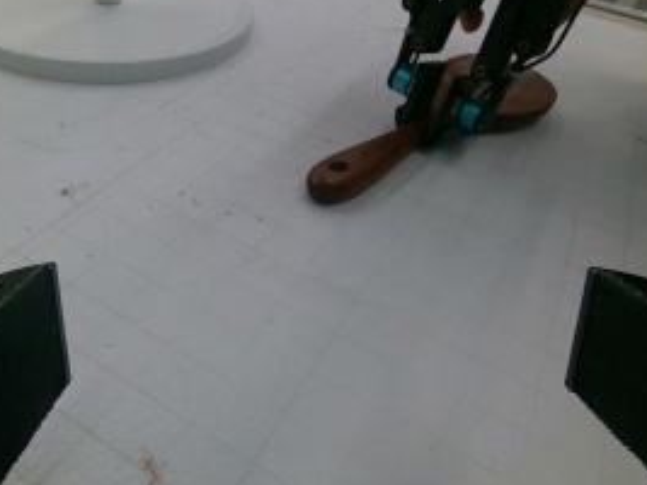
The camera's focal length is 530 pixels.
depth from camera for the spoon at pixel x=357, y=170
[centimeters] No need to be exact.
26cm
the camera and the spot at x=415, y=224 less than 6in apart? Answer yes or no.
no
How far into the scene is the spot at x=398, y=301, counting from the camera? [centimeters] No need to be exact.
22cm
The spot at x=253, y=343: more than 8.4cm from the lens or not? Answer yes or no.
yes
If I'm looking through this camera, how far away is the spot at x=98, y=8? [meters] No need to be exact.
0.36m
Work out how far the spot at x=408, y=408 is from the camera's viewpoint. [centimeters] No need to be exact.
18cm
